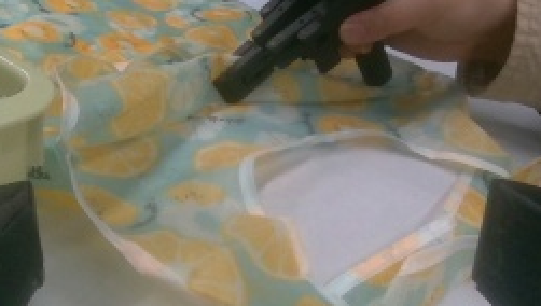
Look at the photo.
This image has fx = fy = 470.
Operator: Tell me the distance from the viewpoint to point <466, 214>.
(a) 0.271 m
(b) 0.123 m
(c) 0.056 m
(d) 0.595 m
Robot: a
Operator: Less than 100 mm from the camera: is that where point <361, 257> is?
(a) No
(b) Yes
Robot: a
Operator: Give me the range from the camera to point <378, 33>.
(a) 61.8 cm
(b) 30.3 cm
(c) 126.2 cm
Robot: b
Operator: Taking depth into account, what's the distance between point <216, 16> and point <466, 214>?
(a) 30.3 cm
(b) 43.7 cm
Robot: a
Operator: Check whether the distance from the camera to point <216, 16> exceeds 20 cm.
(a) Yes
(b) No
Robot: a
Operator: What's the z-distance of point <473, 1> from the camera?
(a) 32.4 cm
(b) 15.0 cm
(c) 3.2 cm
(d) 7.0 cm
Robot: a
